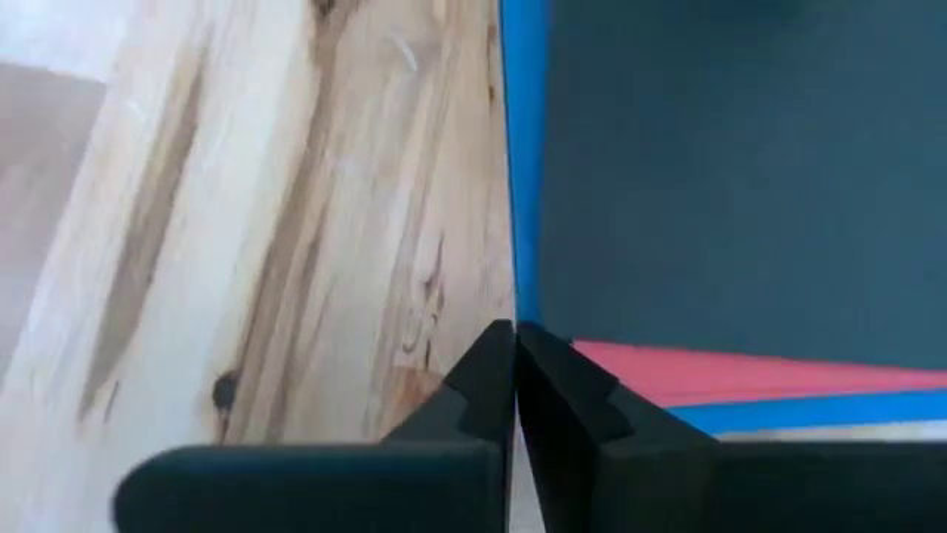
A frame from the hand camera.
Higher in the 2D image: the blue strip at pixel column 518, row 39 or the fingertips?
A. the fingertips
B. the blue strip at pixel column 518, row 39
B. the blue strip at pixel column 518, row 39
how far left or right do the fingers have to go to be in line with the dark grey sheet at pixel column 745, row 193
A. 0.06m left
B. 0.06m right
B. 0.06m right
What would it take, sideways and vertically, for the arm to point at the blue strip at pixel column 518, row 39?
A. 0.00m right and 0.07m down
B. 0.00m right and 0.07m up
B. 0.00m right and 0.07m up
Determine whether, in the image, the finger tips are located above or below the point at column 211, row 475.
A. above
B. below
A. above
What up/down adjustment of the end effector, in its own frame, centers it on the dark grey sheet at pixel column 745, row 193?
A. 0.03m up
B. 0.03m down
A. 0.03m up
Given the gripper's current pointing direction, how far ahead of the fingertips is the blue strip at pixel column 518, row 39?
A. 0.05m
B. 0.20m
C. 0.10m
A. 0.05m
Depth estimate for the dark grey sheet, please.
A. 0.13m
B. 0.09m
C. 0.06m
A. 0.13m
